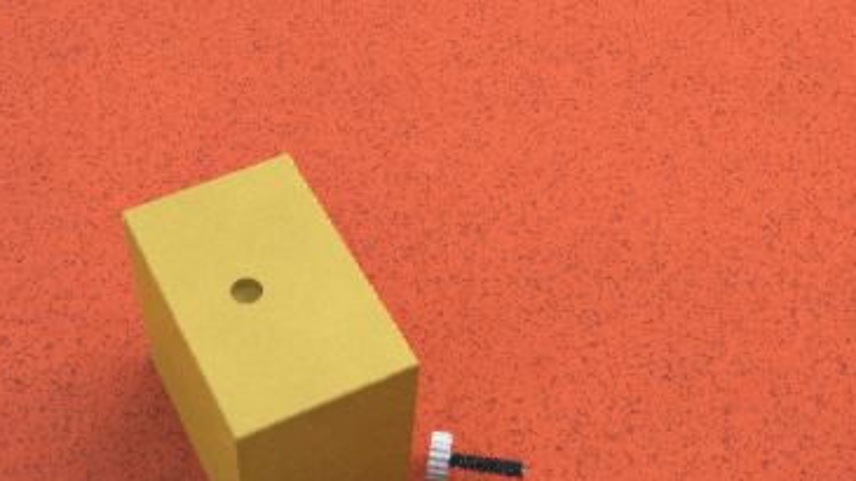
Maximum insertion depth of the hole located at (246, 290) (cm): 0.4
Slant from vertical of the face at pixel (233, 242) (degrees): 90
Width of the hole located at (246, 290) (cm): 0.8
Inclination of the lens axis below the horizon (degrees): 51
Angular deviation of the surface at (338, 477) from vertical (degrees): 0
